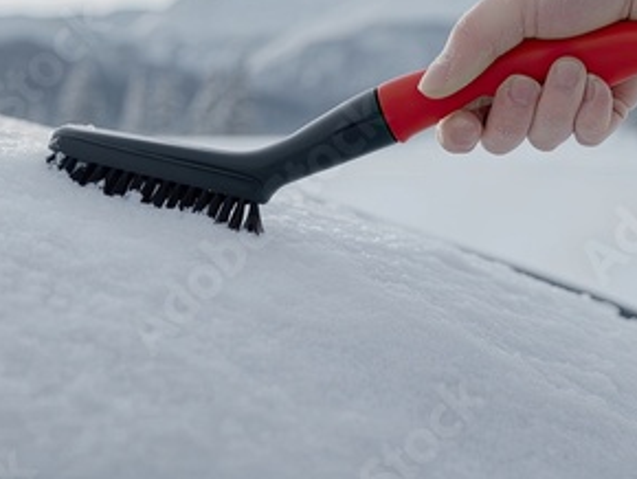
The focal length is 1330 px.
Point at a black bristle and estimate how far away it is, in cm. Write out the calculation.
Pixel: (163, 192)
Endpoints: (47, 159), (262, 223)
Span in pixels = √((262 - 47)² + (223 - 159)²) = 224 px
Real span ≈ 10.0 cm
Distance from the camera = focal length × real span / span in pixels = 1330 × 10.0 / 224 = 59.4 cm
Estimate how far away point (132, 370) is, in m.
0.453
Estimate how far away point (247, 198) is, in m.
0.591
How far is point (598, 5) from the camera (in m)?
0.647
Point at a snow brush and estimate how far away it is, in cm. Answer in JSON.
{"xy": [337, 128], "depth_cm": 59.0}
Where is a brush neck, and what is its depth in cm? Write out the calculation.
Pixel: (326, 141)
Endpoints: (262, 174), (383, 115)
Span in pixels = √((383 - 262)² + (174 - 115)²) = 135 px
Real span ≈ 6.0 cm
Distance from the camera = focal length × real span / span in pixels = 1330 × 6.0 / 135 = 59.1 cm
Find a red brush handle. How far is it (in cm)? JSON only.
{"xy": [534, 62], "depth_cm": 62.2}
